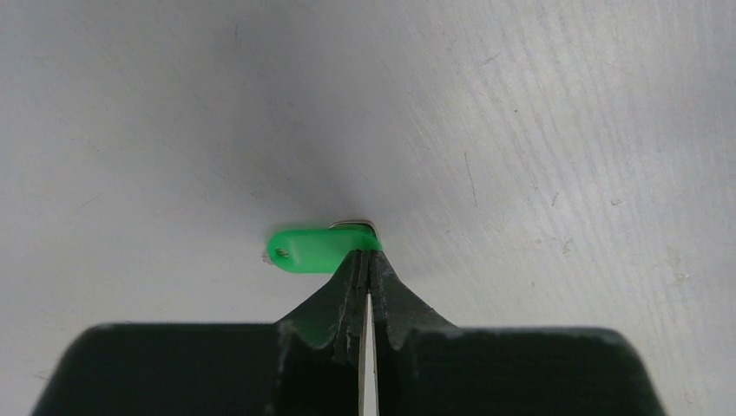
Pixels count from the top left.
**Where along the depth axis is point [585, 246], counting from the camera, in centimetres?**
14.5 centimetres

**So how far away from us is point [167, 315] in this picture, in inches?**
8.3 inches

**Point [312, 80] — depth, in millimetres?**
112 millimetres

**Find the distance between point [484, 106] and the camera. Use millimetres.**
112 millimetres

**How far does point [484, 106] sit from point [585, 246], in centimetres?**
7.4 centimetres

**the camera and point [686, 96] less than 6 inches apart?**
yep

